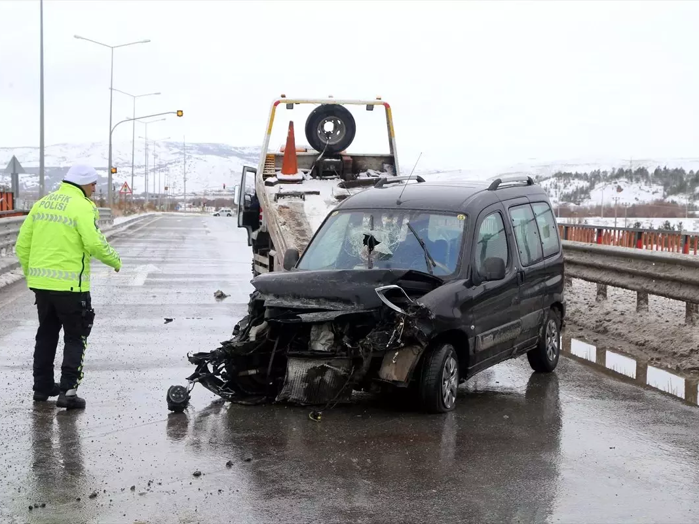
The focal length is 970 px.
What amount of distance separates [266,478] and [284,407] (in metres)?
1.80

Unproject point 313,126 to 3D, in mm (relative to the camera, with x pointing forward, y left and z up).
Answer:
(15105, 560, 2102)

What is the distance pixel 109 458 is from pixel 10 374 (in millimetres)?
2902

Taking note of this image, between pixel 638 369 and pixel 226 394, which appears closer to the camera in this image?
pixel 226 394

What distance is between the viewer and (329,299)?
23.0 ft

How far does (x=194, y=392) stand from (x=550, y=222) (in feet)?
12.6

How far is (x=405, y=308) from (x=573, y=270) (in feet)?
22.2

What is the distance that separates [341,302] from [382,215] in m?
1.44

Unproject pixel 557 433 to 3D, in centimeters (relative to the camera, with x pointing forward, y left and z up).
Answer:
(663, -142, -117)

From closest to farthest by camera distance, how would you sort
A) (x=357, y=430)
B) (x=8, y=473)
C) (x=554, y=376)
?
(x=8, y=473)
(x=357, y=430)
(x=554, y=376)

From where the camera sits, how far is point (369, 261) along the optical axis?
25.4 feet

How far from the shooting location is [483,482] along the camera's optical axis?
542cm

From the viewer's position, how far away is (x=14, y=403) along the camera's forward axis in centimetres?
718

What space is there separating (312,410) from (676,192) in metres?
26.6

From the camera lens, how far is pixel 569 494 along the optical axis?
17.1 ft

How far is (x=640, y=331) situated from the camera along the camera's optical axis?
10.9 meters

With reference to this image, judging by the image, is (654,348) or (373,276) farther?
(654,348)

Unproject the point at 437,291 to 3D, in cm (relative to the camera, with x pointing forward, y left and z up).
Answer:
(702, -64, -21)

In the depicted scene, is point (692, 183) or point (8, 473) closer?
point (8, 473)

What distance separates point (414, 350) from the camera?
6.79 meters

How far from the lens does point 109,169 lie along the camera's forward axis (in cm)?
5034

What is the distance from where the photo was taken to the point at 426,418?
6958 mm

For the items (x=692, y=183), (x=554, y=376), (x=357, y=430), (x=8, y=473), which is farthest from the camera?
(x=692, y=183)
